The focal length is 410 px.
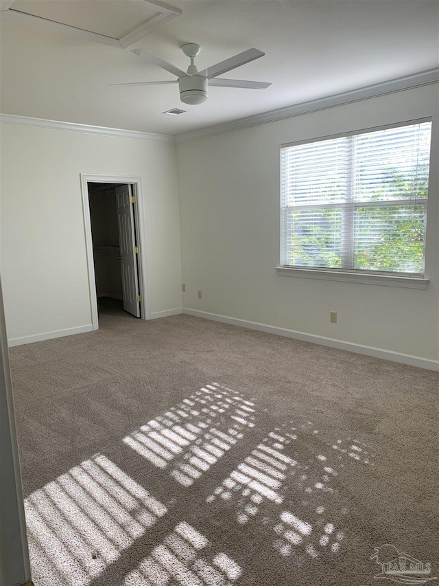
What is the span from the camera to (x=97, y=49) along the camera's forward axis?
111 inches

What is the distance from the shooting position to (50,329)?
17.0 feet

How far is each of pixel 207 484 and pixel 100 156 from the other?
4.45 m

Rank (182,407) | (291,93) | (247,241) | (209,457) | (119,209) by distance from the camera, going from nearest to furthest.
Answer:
(209,457), (182,407), (291,93), (247,241), (119,209)

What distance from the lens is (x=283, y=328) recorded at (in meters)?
5.11

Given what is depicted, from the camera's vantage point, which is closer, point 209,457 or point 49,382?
point 209,457

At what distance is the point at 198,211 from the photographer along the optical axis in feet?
19.6

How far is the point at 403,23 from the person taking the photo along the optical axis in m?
2.57

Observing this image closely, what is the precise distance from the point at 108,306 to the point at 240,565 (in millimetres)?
5802

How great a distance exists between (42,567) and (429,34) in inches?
148

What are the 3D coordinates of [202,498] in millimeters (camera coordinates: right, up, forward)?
(-90, -1095, 2197)

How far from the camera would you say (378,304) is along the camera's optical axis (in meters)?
4.14

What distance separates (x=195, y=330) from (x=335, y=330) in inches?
73.6

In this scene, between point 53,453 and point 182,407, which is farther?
point 182,407

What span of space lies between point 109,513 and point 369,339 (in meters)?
3.11

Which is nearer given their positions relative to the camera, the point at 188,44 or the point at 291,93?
the point at 188,44

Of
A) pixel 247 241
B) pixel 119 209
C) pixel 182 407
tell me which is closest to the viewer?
pixel 182 407

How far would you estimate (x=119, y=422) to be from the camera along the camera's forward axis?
305cm

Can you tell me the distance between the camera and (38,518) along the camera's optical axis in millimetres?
2086

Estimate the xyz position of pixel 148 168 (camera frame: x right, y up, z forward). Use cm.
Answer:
(-102, 178, 589)

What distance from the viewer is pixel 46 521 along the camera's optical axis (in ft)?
6.78

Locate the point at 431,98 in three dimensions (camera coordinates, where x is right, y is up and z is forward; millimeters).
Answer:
(1835, 1678, 3557)

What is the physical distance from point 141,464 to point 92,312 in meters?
3.37
